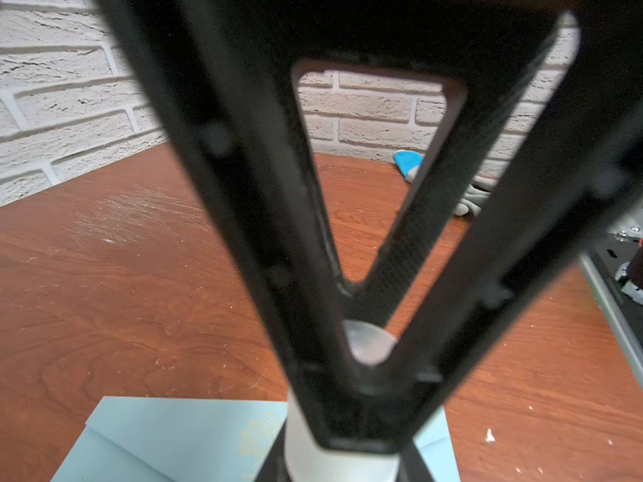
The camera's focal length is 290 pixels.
1. Is the spot at pixel (110, 219) less than 20 cm out from the lens?
A. Yes
B. No
B. No
2. 10 cm — is the spot at pixel (4, 384) closer than that to the camera?
A. Yes
B. No
B. No
3. If I'm looking through this camera, how far away is the spot at pixel (237, 367)?
A. 10 cm
B. 4 cm
C. 47 cm
D. 21 cm
D. 21 cm
4. The spot at pixel (405, 161) or the spot at pixel (74, 357): which one is farther away from the camera?
A. the spot at pixel (74, 357)
B. the spot at pixel (405, 161)
B. the spot at pixel (405, 161)
5. how far is it the spot at pixel (110, 219) to the spot at pixel (426, 162)
A. 44 cm
B. 31 cm
A. 44 cm
6. 3.1 cm: is the spot at pixel (426, 162) farther than that from the camera?
A. No
B. Yes
B. Yes
